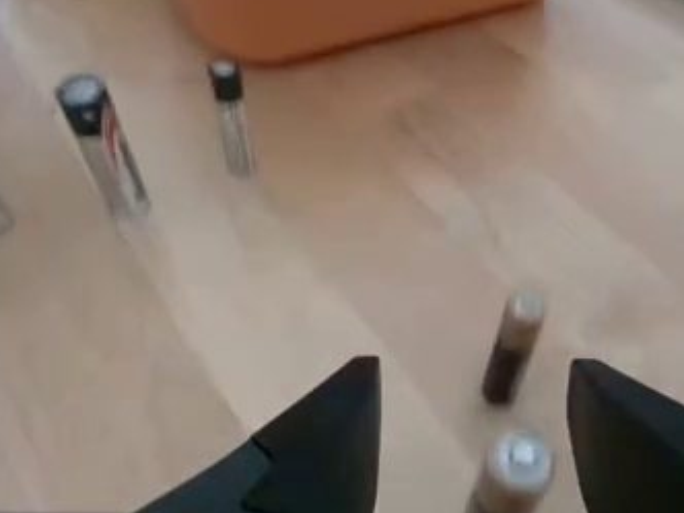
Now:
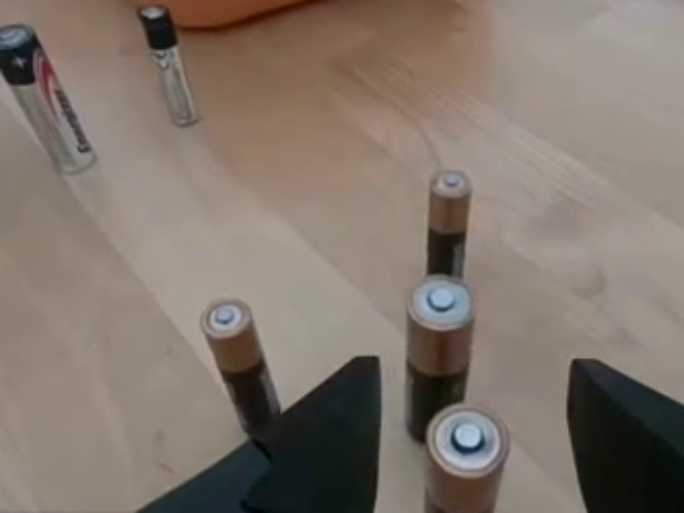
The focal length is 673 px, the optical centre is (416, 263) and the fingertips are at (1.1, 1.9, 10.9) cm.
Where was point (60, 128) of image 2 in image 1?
[120, 177]
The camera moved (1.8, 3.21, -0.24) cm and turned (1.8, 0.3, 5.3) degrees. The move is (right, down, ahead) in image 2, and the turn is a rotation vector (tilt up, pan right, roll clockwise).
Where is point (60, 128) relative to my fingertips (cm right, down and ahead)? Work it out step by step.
Same point in image 1: (120, 177)
Lens distortion: small
With the camera's turn undone = (120, 177) rotated by (-1.8, -0.3, -5.3) degrees = (111, 226)
Disparity in y = 226 - 128 = 98 px
Pixels from centre = 226 - 263 = -37 px
Depth = (focal length * move down - pixels from centre * move ahead) / disparity = (673 * 3.21 - (-37) * (-0.24)) / 98 = (2160.33 - 8.88) / 98 = 2151.45 / 98 = 22.0 cm
Right of the camera = (x - centre x) * depth / focal length = (60 - 416) * 22.0 / 673 = -11.6 cm
Down from the camera = (y - centre y) * depth / focal length = (128 - 263) * 22.0 / 673 = -4.4 cm
Offset = (right, down, depth) - fingertips = (-11.6, -4.4, 22.0) - (1.1, 1.9, 10.9) = (-12.7, -6.3, 11.1) cm
Would closing now pinch that exact spot? no
